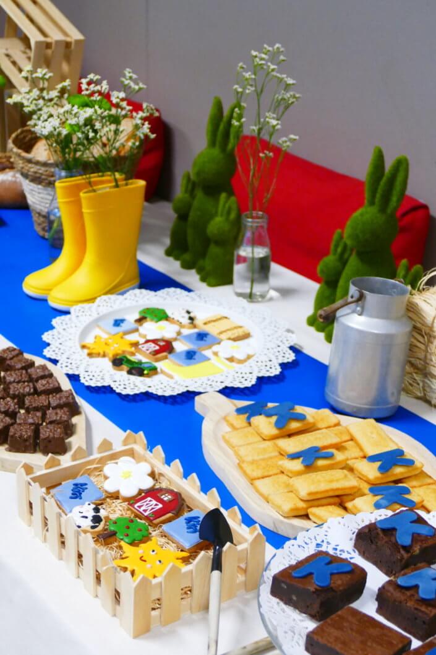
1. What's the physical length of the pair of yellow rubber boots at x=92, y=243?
I make the pair of yellow rubber boots at x=92, y=243 about 230 mm.
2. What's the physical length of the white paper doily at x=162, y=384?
I make the white paper doily at x=162, y=384 about 368 mm.
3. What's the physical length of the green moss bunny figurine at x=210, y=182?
I make the green moss bunny figurine at x=210, y=182 about 272 mm.
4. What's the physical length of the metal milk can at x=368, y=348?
I make the metal milk can at x=368, y=348 about 184 mm.
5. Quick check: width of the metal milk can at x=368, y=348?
That'd be about 100 mm.
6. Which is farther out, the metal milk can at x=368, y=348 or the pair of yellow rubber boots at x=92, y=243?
Looks like the pair of yellow rubber boots.
